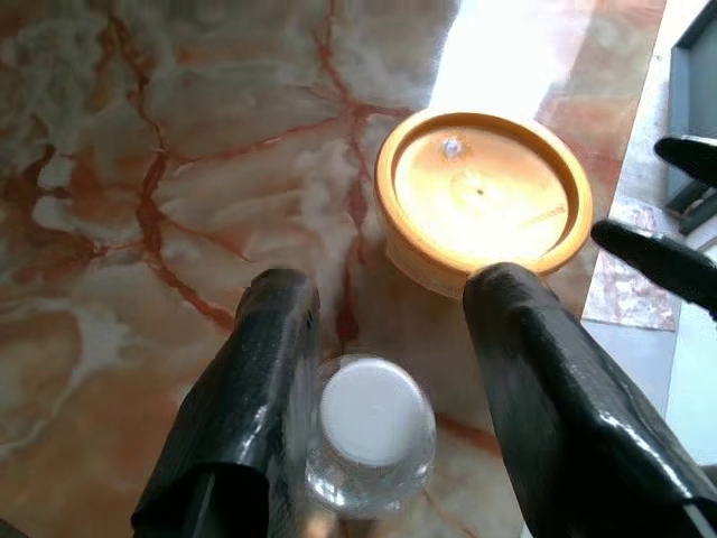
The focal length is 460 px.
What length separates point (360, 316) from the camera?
278 millimetres

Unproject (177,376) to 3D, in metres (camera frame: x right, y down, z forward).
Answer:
(-0.104, 0.060, 0.253)

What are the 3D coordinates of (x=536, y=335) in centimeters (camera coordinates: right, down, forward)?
(2.7, 1.0, 7.0)

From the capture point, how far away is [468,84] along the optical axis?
38.7 cm

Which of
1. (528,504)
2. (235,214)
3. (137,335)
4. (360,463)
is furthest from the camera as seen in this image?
(235,214)

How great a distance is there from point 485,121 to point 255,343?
26.1 centimetres

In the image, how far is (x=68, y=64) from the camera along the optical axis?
369 mm

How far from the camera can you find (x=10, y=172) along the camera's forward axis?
314mm

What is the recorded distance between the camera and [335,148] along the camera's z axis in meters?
0.342

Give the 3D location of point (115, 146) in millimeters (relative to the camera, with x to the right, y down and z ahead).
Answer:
(-181, -90, 330)

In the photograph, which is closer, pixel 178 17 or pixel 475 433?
pixel 475 433

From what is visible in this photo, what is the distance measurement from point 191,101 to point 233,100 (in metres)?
0.033

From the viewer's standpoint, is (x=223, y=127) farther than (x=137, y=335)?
Yes

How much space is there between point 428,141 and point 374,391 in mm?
197

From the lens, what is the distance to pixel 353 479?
0.118 metres

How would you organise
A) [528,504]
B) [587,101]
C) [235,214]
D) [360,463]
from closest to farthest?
[528,504] < [360,463] < [235,214] < [587,101]

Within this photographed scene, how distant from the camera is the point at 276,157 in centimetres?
33.4

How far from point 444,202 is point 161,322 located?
0.591 feet

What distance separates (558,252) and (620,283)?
3.402ft

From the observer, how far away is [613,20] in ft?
1.477

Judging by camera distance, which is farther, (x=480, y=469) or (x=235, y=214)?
(x=235, y=214)

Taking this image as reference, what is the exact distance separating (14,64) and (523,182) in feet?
1.328

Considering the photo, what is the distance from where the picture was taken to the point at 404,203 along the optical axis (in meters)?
0.253
